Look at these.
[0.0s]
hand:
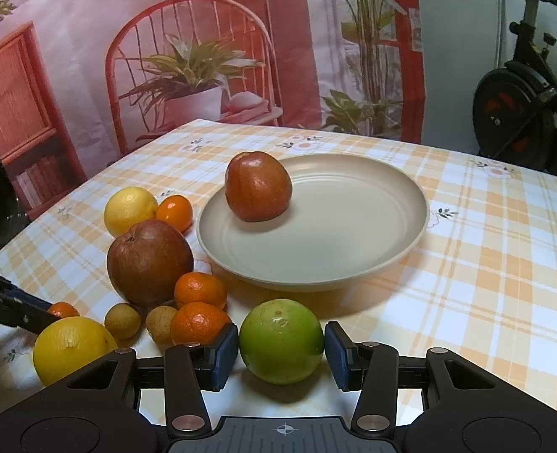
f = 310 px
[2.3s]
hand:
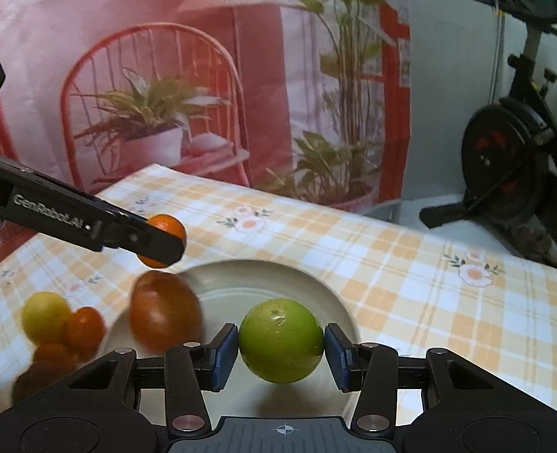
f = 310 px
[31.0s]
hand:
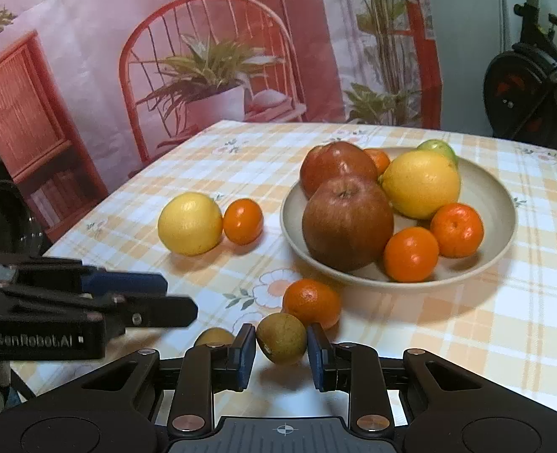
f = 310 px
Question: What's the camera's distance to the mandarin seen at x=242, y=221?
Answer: From the lens, the mandarin seen at x=242, y=221 is about 0.264 metres away.

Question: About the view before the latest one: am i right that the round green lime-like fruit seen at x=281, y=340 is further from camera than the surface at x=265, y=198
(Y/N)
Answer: N.

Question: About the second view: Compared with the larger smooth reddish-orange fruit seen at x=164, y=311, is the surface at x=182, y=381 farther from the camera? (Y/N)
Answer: N.

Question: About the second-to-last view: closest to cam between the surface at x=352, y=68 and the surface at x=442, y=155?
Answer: Checking the surface at x=352, y=68 against the surface at x=442, y=155, the one with less depth is the surface at x=352, y=68.

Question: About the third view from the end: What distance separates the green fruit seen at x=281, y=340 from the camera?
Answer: The range from the camera to the green fruit seen at x=281, y=340 is 0.124 metres.

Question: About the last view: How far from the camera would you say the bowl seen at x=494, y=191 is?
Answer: The photo places the bowl seen at x=494, y=191 at a depth of 0.224 metres.

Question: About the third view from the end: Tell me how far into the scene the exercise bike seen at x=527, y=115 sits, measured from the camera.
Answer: The camera is separated from the exercise bike seen at x=527, y=115 by 0.839 metres.

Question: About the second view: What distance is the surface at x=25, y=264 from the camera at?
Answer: Seen from the camera, the surface at x=25, y=264 lies at a depth of 0.368 metres.

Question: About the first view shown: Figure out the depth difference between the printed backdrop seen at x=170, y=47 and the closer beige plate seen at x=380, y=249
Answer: The depth of the printed backdrop seen at x=170, y=47 minus the depth of the beige plate seen at x=380, y=249 comes out to 0.380 metres.

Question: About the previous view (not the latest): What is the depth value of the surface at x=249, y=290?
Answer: The range from the camera to the surface at x=249, y=290 is 0.274 metres.

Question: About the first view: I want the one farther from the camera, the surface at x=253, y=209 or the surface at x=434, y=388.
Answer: Measured from the camera, the farther of the surface at x=253, y=209 and the surface at x=434, y=388 is the surface at x=253, y=209.

